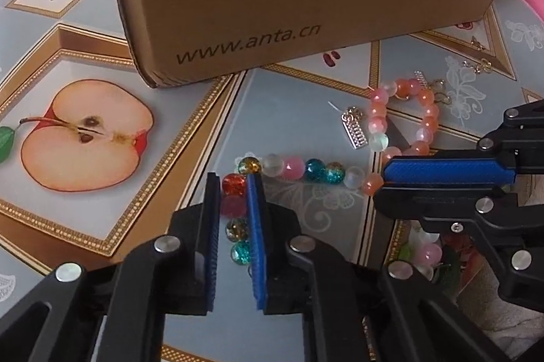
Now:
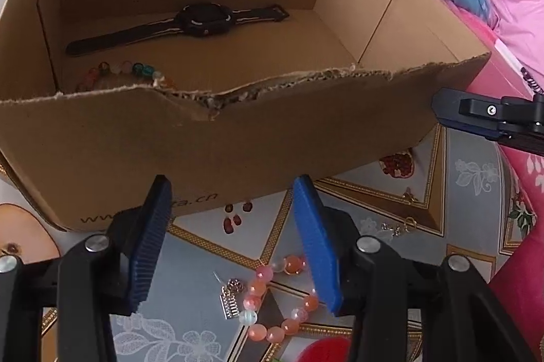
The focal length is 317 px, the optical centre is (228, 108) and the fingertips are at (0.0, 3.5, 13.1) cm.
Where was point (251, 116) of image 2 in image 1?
out of view
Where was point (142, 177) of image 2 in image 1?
out of view
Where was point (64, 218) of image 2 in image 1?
[160, 59]
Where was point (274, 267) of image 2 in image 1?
[387, 90]
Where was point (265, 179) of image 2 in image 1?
[361, 15]
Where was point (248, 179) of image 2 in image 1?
[346, 9]
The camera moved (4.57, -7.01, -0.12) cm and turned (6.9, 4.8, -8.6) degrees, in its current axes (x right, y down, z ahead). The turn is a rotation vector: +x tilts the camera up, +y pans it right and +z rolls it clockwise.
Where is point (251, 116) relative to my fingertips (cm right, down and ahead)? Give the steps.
In image 1: out of view, so can't triangulate
Depth by eye: about 11.6 cm
Right of the camera = (x - centre x) * depth / focal length = (251 - 228) * 11.6 / 317 = 0.8 cm
Down from the camera = (y - centre y) * depth / focal length = (116 - 108) * 11.6 / 317 = 0.3 cm
From the fingertips = (right, down, depth) - fingertips = (0.8, 0.3, 11.6) - (0.0, 3.5, 13.1) = (0.8, -3.2, -1.5) cm
Would the fingertips close on that exact spot? no
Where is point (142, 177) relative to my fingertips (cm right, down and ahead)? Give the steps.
In image 1: out of view, so can't triangulate
Depth by eye: about 12.9 cm
Right of the camera: about -3.7 cm
Down from the camera: about 2.9 cm
From the fingertips = (right, down, depth) - fingertips = (-3.7, 2.9, 12.9) - (0.0, 3.5, 13.1) = (-3.7, -0.6, -0.2) cm
Would the fingertips close on that exact spot? maybe
